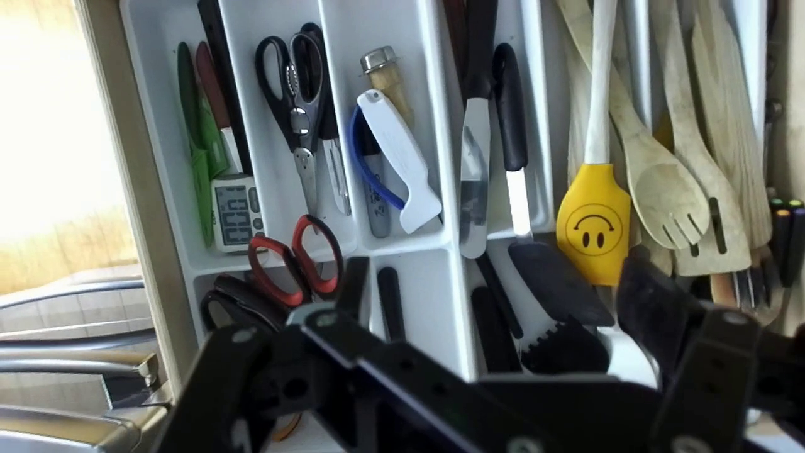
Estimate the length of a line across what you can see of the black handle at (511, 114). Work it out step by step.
Real span ≈ 12.3 cm
Endpoints: (502, 44), (518, 169)
Span in pixels = √((518 − 502)² + (169 − 44)²) = 126 px
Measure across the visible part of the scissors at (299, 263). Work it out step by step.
Real span ≈ 9.4 cm
Endpoints: (257, 282), (339, 247)
Span in pixels = √((339 − 257)² + (282 − 247)²) = 89 px
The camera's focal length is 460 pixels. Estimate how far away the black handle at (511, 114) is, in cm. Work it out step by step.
Distance = focal length × real span / span in pixels = 460 × 12.3 / 126 = 44.9 cm
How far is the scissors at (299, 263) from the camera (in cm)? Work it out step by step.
Distance = focal length × real span / span in pixels = 460 × 9.4 / 89 = 48.6 cm
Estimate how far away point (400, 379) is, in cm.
8.8
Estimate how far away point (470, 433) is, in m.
0.072
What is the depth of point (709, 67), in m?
0.403
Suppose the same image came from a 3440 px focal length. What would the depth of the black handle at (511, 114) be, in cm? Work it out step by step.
Distance = focal length × real span / span in pixels = 3440 × 12.3 / 126 = 335.8 cm
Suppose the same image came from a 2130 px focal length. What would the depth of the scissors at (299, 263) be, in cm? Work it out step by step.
Distance = focal length × real span / span in pixels = 2130 × 9.4 / 89 = 225.0 cm
